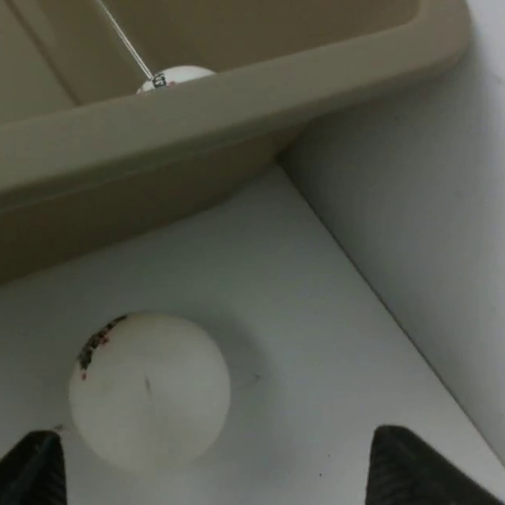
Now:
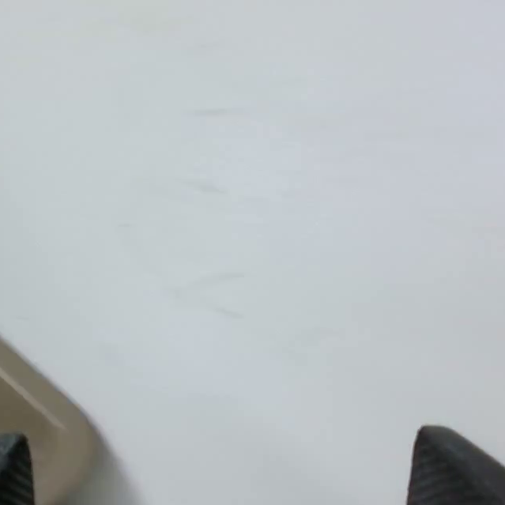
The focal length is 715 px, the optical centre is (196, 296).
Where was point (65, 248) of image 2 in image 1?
out of view
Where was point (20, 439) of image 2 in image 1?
on the gripper
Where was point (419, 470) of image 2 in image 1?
on the gripper
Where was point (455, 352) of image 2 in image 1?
out of view
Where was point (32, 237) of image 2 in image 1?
out of view
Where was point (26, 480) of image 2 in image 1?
on the gripper
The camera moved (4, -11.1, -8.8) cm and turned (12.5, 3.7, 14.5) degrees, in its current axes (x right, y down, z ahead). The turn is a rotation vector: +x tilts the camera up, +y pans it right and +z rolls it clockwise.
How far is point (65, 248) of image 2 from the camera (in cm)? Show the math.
Same point in image 1: out of view, so can't triangulate
Depth ≈ 31.9 cm
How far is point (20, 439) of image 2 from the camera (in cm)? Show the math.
Same point in image 1: it moves with the camera, so can't triangulate
Depth ≈ 11.0 cm
